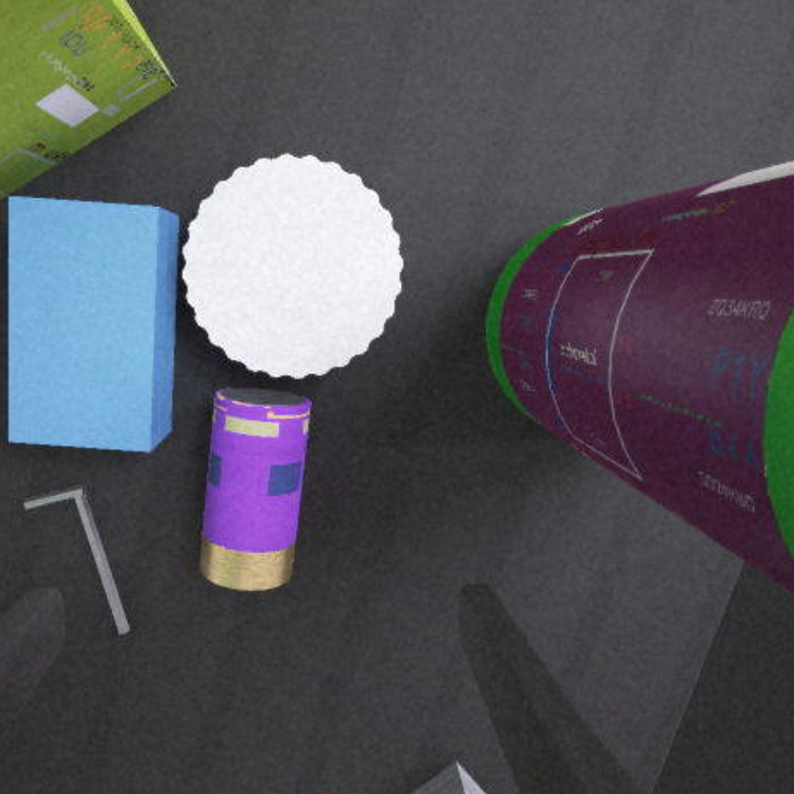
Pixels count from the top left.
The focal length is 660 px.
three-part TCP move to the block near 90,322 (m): 0.047 left / 0.049 up / 0.055 forward
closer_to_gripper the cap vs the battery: battery
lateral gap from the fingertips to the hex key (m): 0.056 left
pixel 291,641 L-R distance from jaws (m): 0.003 right
